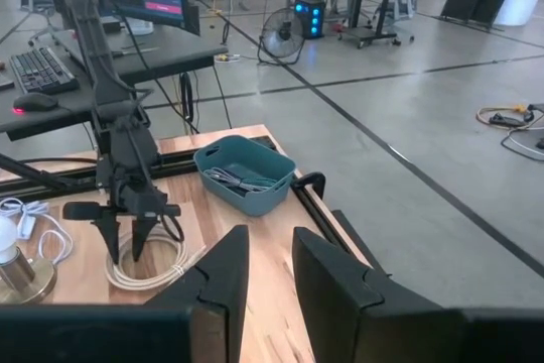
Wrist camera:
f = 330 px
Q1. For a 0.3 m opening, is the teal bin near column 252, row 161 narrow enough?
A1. yes

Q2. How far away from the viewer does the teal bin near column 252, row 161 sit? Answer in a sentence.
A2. Along the camera's viewing axis, the teal bin near column 252, row 161 is 0.779 m out.

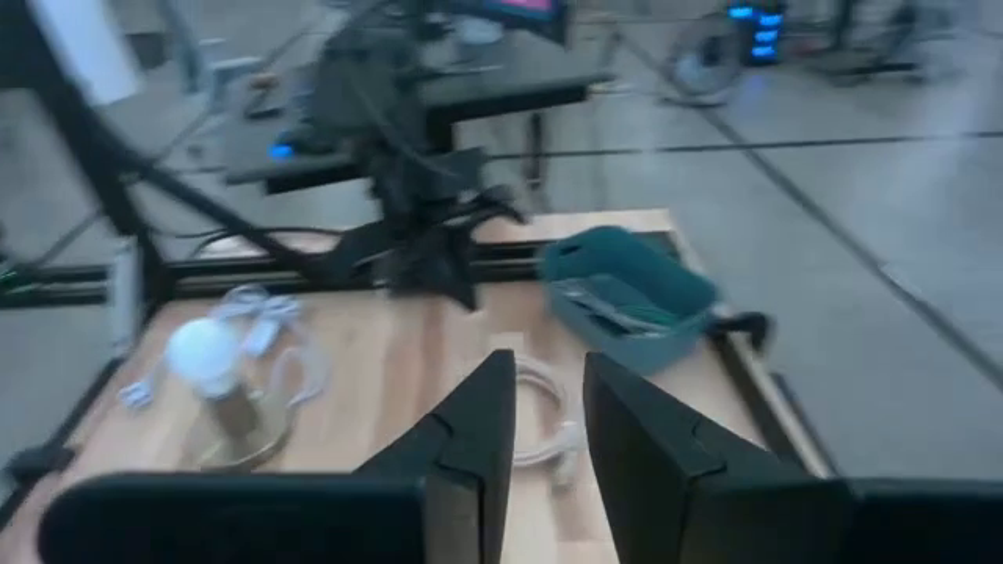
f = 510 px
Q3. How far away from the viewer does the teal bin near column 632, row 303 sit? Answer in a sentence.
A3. Along the camera's viewing axis, the teal bin near column 632, row 303 is 0.674 m out.

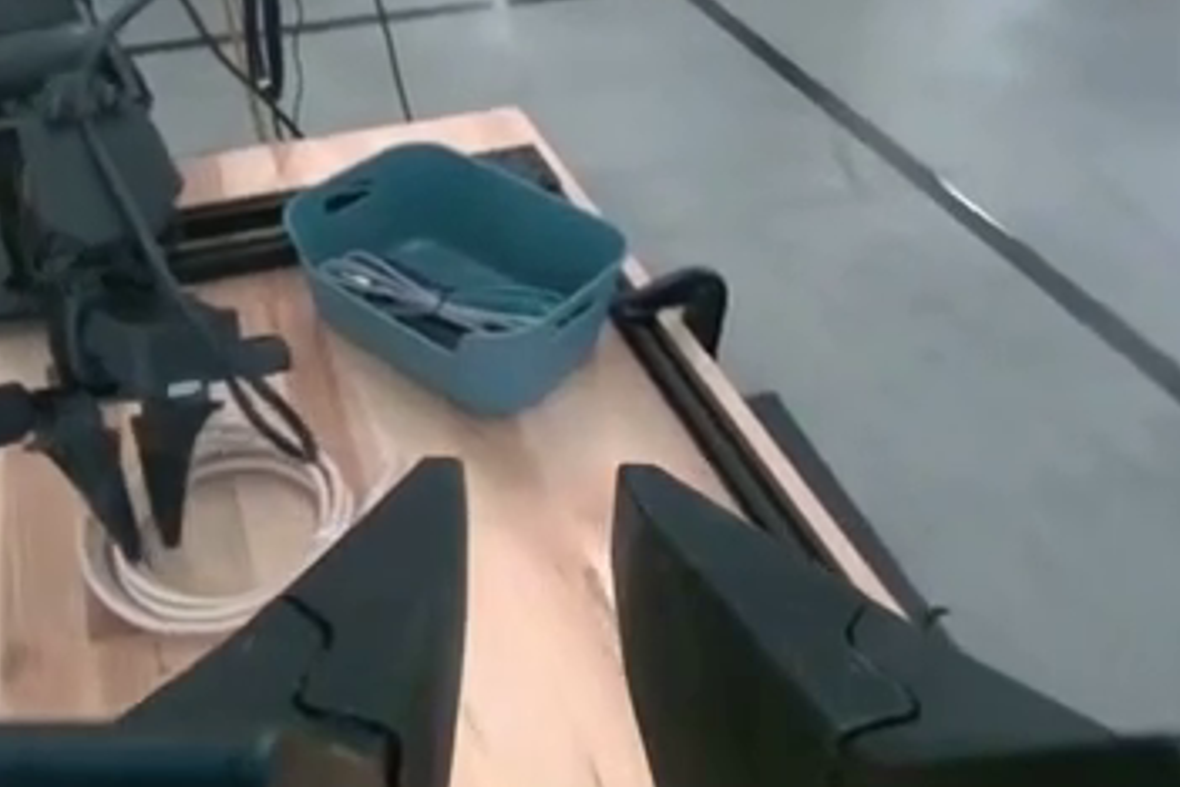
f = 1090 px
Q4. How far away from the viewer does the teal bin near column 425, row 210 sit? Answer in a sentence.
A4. Along the camera's viewing axis, the teal bin near column 425, row 210 is 0.788 m out.

